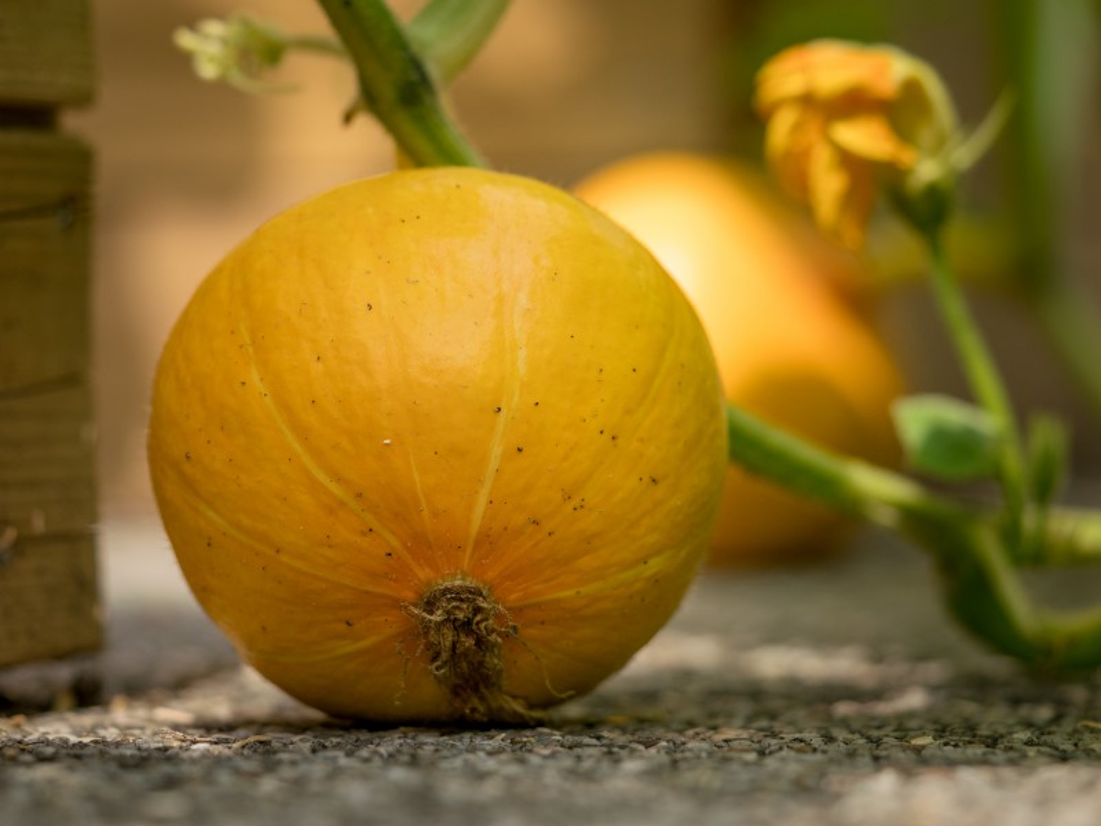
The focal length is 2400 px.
Q: What's the minimum gripper opening that fits around the green stalk at 981,377? Use centimeters.
A: 0.8
Q: Any idea how wide the ripe pumpkin at 438,445 is? Use centimeters.
A: 14.2
Q: Please report the distance between the lens and the ripe pumpkin at 438,445. Use centimeters.
A: 58.2
Q: How wide is the squash flower, so I know how far to open the claw? Use centimeters.
A: 6.9
